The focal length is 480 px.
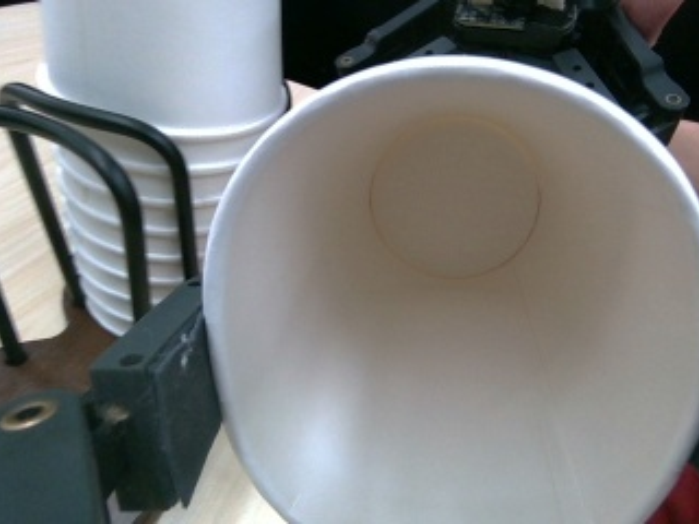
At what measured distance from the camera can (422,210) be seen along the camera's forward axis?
166mm

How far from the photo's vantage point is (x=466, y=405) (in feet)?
0.373

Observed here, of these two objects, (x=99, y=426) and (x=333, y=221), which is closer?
(x=99, y=426)

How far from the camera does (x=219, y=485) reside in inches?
7.92

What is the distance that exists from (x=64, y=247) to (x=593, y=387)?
0.220 metres

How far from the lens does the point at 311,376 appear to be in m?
0.104

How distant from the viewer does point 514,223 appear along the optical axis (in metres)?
0.158

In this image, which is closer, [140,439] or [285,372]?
[140,439]

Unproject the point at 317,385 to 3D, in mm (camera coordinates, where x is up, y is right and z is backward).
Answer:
(-27, -7, -105)

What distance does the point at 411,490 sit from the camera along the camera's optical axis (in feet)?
0.308

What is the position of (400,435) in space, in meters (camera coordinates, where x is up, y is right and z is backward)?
(-0.039, 0.012, -0.106)

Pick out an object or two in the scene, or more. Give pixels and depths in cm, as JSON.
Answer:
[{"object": "white paper cup", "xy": [457, 328], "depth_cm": 14.7}]

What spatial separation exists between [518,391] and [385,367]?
0.118 ft

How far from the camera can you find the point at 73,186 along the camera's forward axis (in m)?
0.189

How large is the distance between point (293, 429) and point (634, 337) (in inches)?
2.56

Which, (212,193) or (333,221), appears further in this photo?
(212,193)

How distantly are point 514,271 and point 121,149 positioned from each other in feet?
0.461

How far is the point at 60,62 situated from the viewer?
6.33 inches
